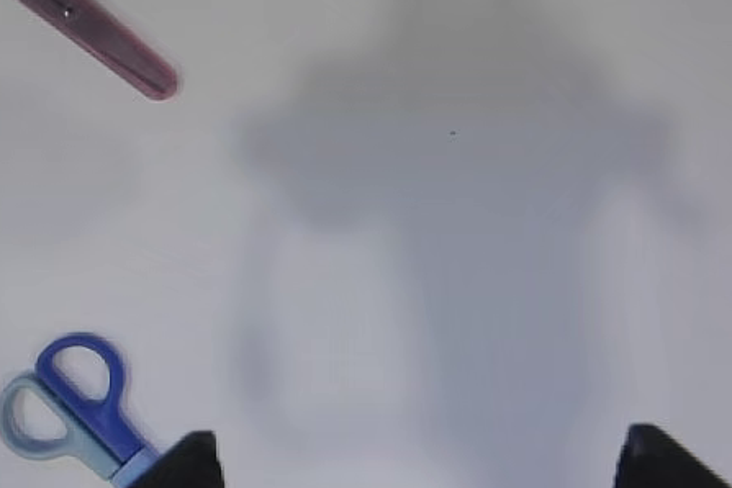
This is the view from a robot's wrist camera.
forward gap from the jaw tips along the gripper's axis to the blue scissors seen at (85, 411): 16.9cm
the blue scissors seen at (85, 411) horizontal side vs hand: left
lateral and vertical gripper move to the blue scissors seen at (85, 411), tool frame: left: 12.6cm, down: 10.3cm
